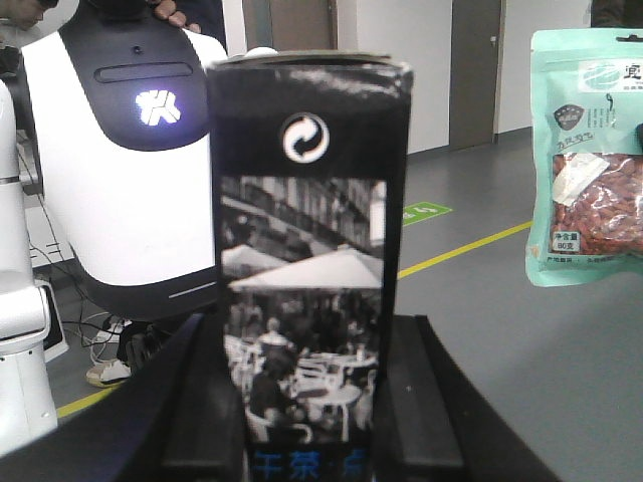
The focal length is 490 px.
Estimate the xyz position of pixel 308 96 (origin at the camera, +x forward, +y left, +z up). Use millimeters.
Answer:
(77, 0, 19)

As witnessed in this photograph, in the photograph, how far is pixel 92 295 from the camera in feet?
2.327

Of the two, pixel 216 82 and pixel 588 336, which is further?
pixel 588 336

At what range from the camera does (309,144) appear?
0.078 m

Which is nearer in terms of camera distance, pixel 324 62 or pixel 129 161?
pixel 324 62

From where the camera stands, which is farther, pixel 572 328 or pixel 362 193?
pixel 572 328

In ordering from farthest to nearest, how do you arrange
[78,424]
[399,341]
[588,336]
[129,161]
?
[588,336], [129,161], [399,341], [78,424]

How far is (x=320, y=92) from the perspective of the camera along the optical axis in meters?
0.077

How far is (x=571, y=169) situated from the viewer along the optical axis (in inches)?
13.21

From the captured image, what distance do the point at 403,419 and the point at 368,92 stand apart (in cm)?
5.2

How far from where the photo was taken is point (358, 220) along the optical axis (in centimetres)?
8.0

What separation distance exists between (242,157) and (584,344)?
2.036 metres

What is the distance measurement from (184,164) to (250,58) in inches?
24.51

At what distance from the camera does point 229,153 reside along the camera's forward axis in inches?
3.06

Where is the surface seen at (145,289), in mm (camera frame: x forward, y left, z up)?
(681, 226, -97)

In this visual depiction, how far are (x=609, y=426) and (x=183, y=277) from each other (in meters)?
1.348

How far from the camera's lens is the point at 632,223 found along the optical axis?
0.314m

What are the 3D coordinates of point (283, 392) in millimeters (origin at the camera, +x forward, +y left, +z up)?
(87, 5, -31)

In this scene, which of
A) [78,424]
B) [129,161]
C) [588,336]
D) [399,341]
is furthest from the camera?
[588,336]

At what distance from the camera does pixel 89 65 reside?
64.9 centimetres

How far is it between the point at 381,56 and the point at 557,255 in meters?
0.303

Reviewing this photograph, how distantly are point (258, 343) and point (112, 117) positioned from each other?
0.620 m

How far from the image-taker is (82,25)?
677mm
